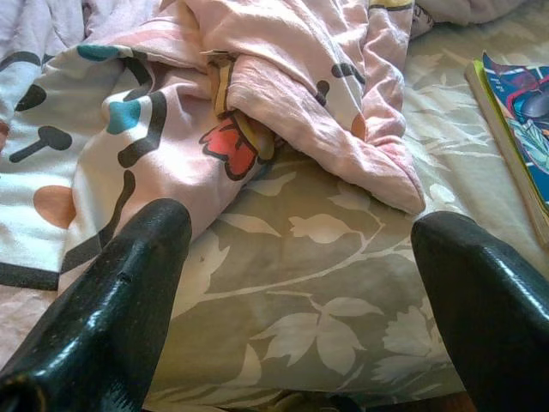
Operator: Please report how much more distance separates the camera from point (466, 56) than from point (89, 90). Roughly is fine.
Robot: 0.15 meters.
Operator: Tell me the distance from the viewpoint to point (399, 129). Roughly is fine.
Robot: 0.28 meters.
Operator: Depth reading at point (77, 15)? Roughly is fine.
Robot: 0.31 meters.
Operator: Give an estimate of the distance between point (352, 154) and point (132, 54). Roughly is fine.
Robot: 0.17 meters.
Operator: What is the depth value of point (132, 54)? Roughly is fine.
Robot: 0.25 meters.
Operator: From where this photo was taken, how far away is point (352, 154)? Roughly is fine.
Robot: 0.24 meters.
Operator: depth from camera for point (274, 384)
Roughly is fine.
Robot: 0.25 meters.
